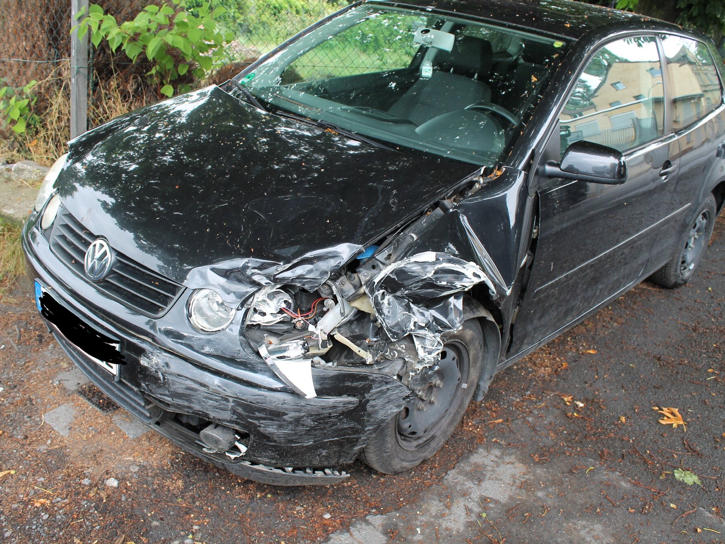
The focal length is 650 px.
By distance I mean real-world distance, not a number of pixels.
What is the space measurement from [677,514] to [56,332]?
2791 millimetres

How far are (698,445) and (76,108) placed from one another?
462 cm

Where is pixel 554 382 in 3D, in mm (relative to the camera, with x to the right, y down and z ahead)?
(1096, 631, 3753)

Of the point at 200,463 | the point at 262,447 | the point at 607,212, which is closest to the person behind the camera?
the point at 262,447

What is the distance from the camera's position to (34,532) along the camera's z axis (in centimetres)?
227

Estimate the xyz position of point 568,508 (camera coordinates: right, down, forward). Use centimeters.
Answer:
(89, 102, 283)

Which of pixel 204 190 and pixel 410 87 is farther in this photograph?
pixel 410 87

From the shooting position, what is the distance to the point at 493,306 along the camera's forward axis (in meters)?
2.83

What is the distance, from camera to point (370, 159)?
9.26ft

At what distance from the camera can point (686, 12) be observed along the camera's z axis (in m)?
6.84

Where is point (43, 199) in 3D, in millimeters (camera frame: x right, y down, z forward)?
(-1456, -329, 2934)

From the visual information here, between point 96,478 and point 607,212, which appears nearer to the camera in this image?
point 96,478

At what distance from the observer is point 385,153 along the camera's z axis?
2883 millimetres

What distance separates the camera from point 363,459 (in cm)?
269

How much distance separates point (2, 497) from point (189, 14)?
3.50 meters

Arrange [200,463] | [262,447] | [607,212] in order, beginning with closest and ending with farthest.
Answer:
[262,447] → [200,463] → [607,212]

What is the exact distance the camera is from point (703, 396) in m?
3.81

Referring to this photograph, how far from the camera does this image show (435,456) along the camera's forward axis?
303cm

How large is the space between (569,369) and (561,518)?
50.7 inches

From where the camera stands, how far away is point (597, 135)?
127 inches

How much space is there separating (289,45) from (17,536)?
2.82 metres

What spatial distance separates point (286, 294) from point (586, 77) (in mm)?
1876

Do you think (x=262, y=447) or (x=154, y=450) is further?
(x=154, y=450)
